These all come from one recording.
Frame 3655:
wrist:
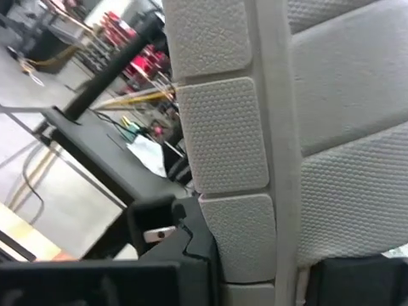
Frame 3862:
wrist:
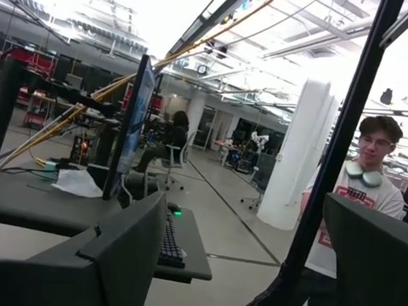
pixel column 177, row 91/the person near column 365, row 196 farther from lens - Pixel column 177, row 91
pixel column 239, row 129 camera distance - 215.7 inches
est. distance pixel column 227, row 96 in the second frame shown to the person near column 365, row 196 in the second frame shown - 164.8 inches
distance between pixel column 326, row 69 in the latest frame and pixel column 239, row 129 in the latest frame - 82.6 inches
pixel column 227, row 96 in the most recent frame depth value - 208.1 inches
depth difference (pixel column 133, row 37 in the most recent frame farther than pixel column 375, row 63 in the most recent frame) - 171.5 inches
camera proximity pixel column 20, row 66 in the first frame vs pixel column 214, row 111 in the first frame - Pixel column 214, row 111 in the first frame
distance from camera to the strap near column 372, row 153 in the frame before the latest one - 2.5 inches
